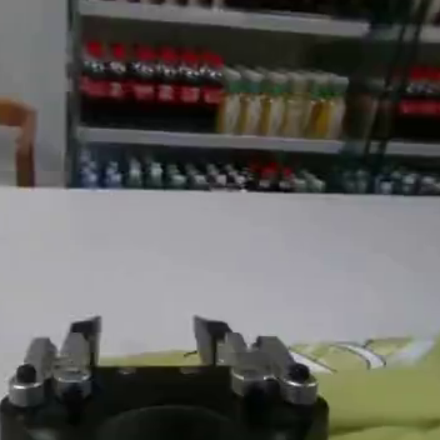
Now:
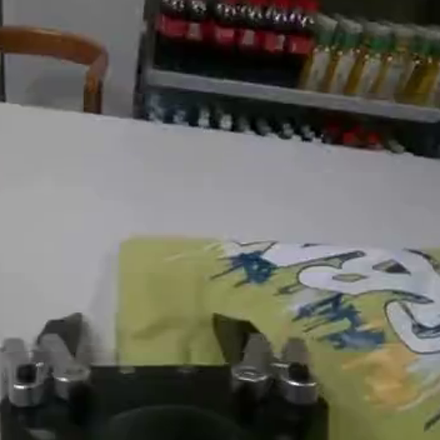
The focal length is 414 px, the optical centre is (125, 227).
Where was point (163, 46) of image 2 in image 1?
[88, 105]
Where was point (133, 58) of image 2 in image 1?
[61, 116]
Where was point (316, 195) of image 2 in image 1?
[244, 245]
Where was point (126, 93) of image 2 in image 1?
[58, 151]
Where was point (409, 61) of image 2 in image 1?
[306, 103]
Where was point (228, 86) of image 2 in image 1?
[153, 137]
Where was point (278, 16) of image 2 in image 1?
[190, 71]
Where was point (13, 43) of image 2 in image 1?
out of view
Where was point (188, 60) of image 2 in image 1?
[113, 116]
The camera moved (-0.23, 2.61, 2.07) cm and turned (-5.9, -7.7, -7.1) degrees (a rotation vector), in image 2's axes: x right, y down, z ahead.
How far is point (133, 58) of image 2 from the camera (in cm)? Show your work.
Same point in image 1: (61, 116)
Lens distortion: small
With the camera's turn undone = (61, 116) rotated by (5.9, 7.7, 7.1) degrees = (133, 66)
Shift in y = 66 - 58 = 8 px, too small to triangulate
Depth by eye ≈ 172.5 cm
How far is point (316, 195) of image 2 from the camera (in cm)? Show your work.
Same point in image 1: (244, 245)
Lens distortion: small
With the camera's turn undone = (244, 245) rotated by (5.9, 7.7, 7.1) degrees = (306, 221)
Shift in y = 221 - 195 = 26 px
Pixels from centre = 221 - 227 = -6 px
Depth = (focal length · move down - pixels from centre · move ahead) / shift = (414 · 2.61 - (-6) · 2.07) / 26 = (1080.54 - (-12.42)) / 26 = 1092.96 / 26 = 42.0 cm
